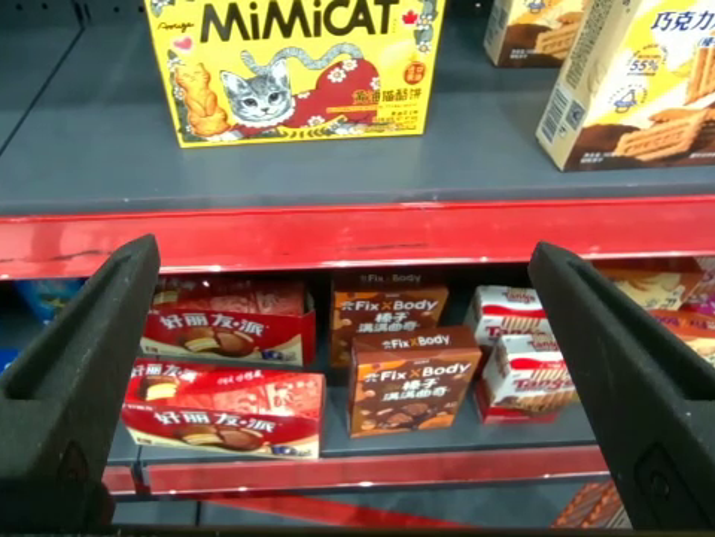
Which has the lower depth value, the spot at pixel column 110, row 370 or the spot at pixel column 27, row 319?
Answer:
spot at pixel column 110, row 370
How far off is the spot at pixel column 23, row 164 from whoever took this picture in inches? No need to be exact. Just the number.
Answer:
12
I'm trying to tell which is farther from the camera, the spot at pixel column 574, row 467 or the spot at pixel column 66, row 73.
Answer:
spot at pixel column 574, row 467
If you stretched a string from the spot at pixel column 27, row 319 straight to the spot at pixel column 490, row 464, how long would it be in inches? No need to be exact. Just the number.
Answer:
30
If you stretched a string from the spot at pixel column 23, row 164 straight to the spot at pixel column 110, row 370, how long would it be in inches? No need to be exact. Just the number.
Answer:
12
